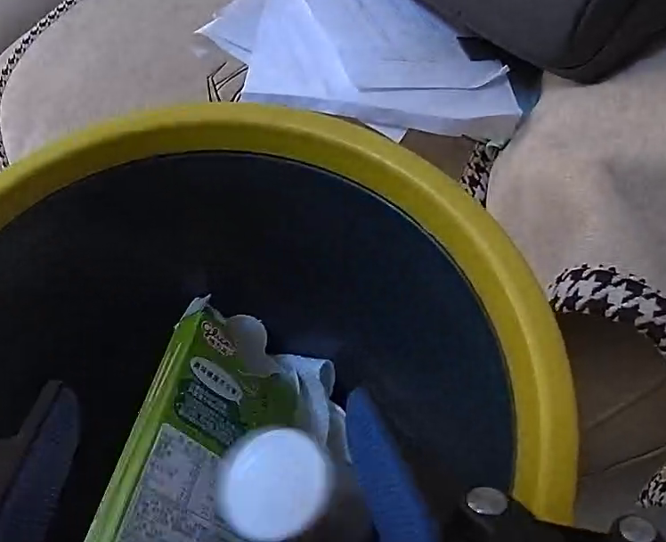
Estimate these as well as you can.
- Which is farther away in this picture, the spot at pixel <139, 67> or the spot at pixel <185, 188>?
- the spot at pixel <139, 67>
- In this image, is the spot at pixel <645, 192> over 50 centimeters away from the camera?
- no
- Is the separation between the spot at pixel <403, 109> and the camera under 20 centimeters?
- no
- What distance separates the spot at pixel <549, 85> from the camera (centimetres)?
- 40.8 centimeters
